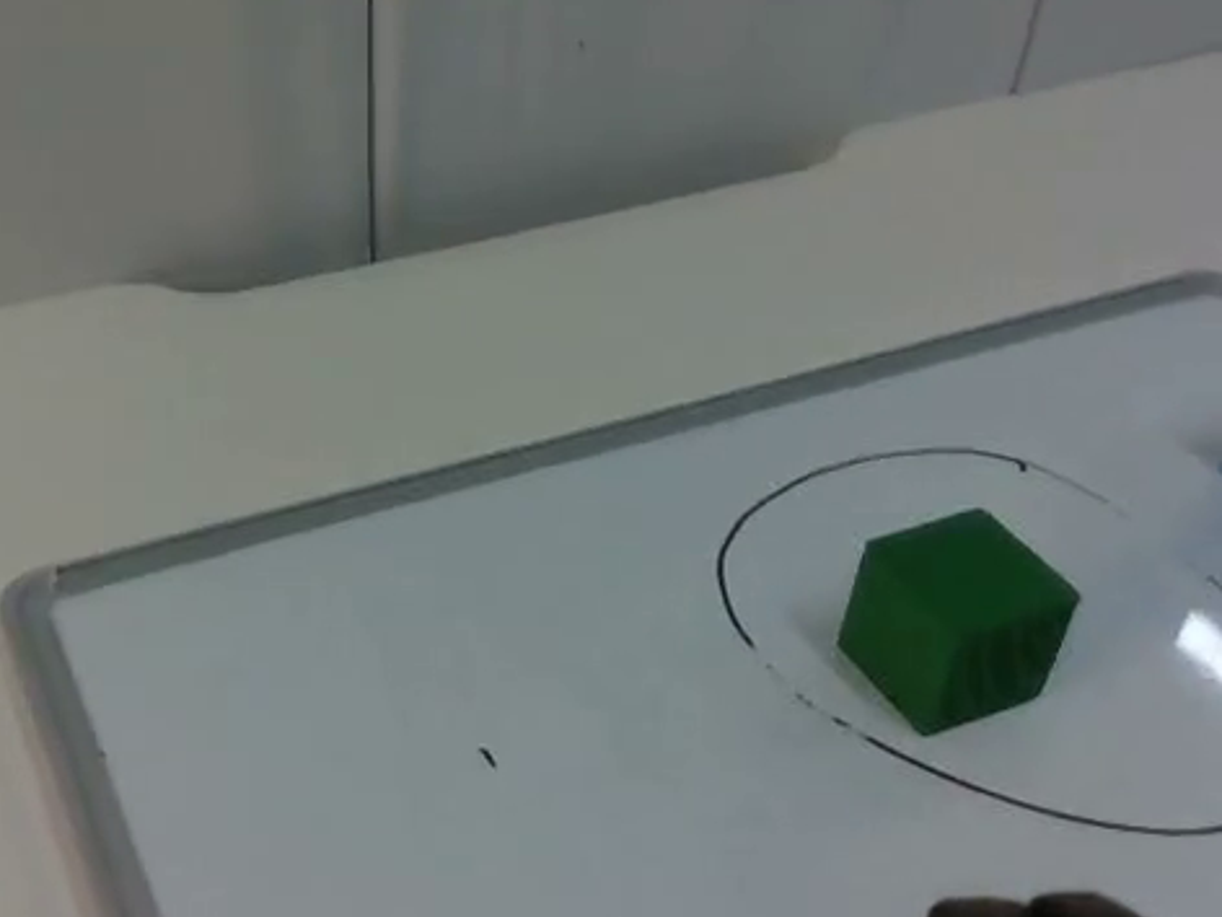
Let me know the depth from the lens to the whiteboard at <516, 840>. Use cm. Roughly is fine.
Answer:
Estimated at 51cm.
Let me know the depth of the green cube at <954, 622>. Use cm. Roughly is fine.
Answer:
Estimated at 51cm.
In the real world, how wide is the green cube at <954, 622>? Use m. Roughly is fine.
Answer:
Roughly 0.08m.
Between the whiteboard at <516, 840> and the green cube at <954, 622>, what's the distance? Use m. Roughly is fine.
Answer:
~0.16m
